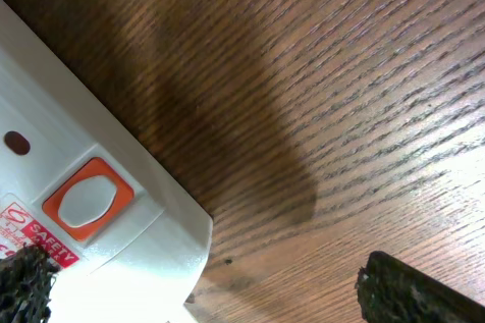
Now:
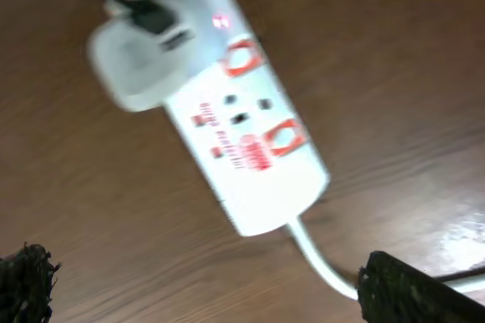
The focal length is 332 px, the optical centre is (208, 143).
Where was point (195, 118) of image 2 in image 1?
out of view
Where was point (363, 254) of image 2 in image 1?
[310, 320]
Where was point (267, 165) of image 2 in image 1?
[72, 259]
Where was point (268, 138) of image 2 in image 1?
[55, 207]
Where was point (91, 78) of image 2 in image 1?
out of view
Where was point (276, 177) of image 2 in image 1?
[99, 273]
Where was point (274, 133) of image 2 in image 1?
[63, 198]
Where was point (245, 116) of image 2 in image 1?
out of view
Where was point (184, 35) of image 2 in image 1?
out of view
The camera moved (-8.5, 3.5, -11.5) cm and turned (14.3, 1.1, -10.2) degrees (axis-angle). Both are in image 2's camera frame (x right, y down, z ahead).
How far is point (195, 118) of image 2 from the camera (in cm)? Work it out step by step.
In image 1: out of view, so can't triangulate
Estimated depth ≈ 20.2 cm
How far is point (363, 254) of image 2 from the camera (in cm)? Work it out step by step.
In image 1: (310, 320)
Lens distortion: small
Without the rotation = (310, 320) rotated by (-14.3, -1.1, 10.2) degrees = (275, 463)
Parallax in y = 463 − 254 = 209 px
Pixels from centre = 463 − 143 = 320 px
Depth = (focal length × move down − pixels from centre × move ahead) / parallax = (332 × 3.5 − 320 × (-11.5)) / 209 = (1162 − (-3680)) / 209 = 4842 / 209 = 23.2 cm
